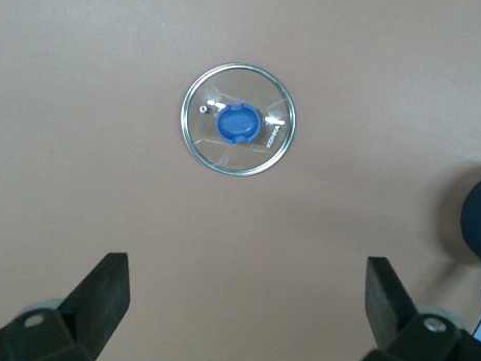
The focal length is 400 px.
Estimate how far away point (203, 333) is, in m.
0.651
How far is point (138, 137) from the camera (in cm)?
61.2
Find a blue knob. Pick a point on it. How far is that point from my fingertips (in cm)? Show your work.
Where the fingertips would meet: pixel (248, 279), depth ≈ 16.4 cm
Blue knob: pixel (239, 122), depth ≈ 56.5 cm
Ahead = object depth - fingertip depth = 56.5 - 16.4 = 40.1 cm
Right of the fingertips ≈ -3.7 cm
Down from the fingertips ≈ -6.9 cm
Distance = sqrt(ahead^2 + right^2 + down^2) = sqrt(40.1^2 + (-3.7)^2 + (-6.9)^2) = 40.9 cm
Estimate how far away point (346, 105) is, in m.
0.629
